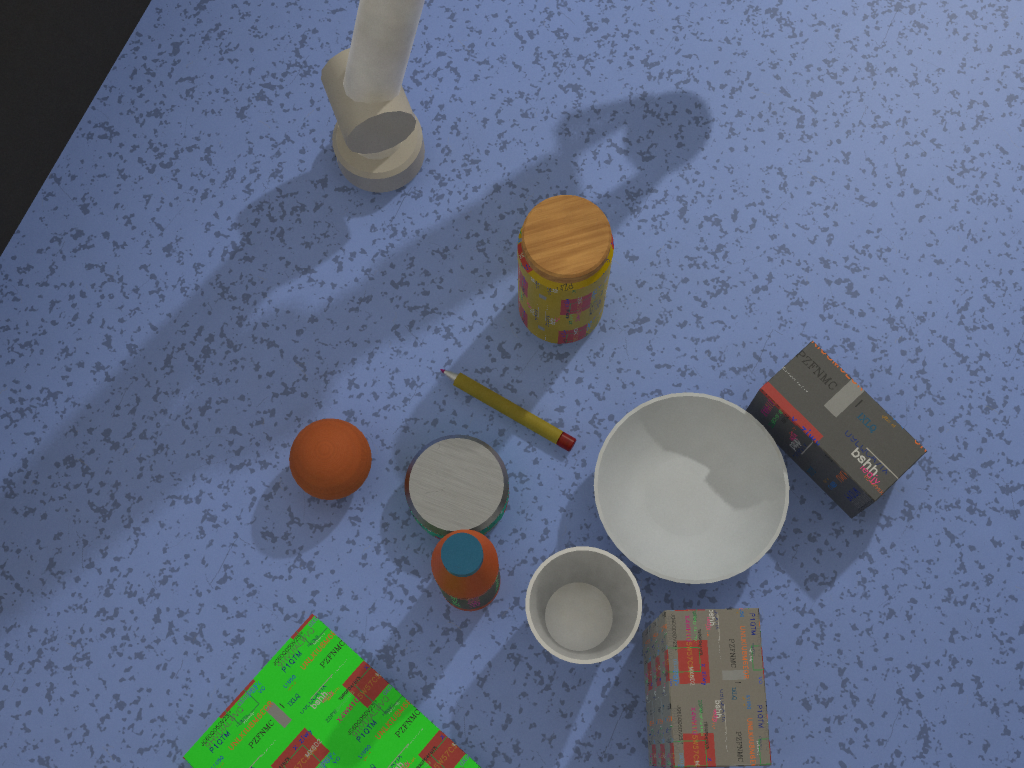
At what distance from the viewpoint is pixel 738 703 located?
2.691 ft

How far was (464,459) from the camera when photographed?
1004mm

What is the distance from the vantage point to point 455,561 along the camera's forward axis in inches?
34.38

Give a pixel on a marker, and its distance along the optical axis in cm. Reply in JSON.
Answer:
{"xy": [511, 410], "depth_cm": 103.9}

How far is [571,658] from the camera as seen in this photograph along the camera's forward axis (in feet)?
2.98

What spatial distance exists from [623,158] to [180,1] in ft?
1.47

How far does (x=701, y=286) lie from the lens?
108.3 centimetres

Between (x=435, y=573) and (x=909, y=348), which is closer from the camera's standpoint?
(x=435, y=573)

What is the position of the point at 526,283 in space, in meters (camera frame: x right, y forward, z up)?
(0.011, 0.969, 0.079)

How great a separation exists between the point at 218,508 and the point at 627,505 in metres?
0.34

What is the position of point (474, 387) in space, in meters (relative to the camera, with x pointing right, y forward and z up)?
(-0.032, 1.045, -0.003)

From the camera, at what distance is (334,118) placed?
1.13m

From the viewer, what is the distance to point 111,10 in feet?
3.65

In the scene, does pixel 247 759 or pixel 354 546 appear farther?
pixel 354 546

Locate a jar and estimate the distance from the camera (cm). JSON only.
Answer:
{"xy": [563, 268], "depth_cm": 92.4}

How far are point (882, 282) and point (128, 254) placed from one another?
0.67 m

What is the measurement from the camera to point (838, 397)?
97.8 cm

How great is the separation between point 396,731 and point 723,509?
12.58 inches

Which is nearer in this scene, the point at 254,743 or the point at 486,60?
the point at 254,743
